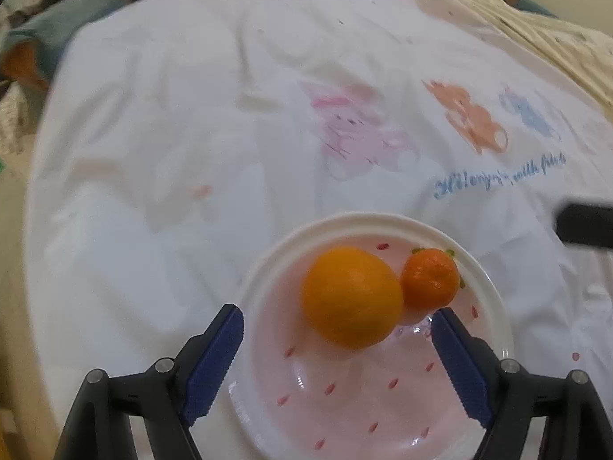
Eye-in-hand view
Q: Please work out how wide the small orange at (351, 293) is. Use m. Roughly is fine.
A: That'd be about 0.06 m.
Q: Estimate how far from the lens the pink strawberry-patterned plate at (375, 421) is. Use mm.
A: Its depth is about 150 mm.
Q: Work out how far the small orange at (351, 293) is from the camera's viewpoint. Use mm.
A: Estimated at 143 mm.
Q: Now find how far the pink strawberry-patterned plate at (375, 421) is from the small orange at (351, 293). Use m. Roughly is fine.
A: I'd say 0.09 m.
